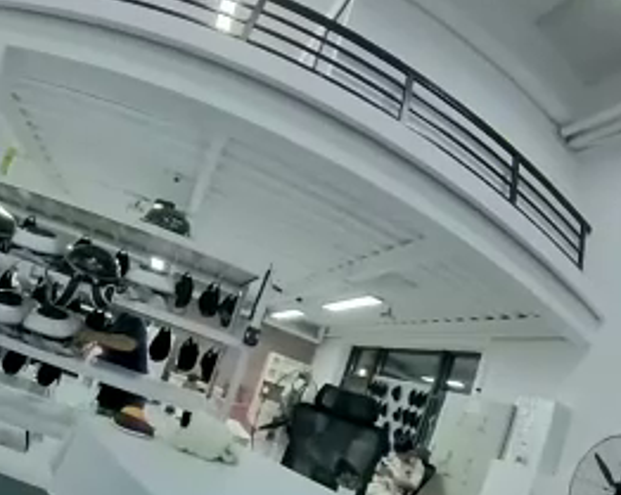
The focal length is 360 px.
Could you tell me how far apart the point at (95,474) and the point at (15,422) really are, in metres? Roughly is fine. Roughly 1.2 m
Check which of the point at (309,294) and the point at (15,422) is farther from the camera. The point at (309,294)
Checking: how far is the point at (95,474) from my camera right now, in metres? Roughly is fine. Roughly 0.6 m
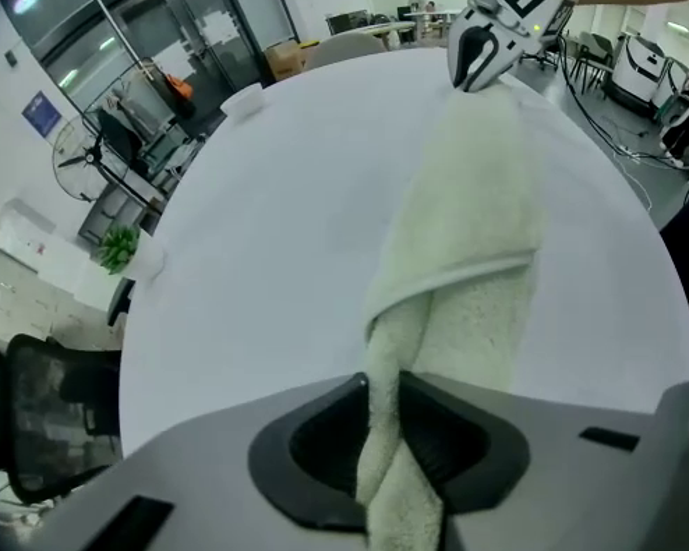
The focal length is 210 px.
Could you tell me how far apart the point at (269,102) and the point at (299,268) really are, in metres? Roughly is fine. Roughly 0.5 m
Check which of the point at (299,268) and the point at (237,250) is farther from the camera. The point at (237,250)
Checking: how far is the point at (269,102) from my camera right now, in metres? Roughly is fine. Roughly 0.4 m
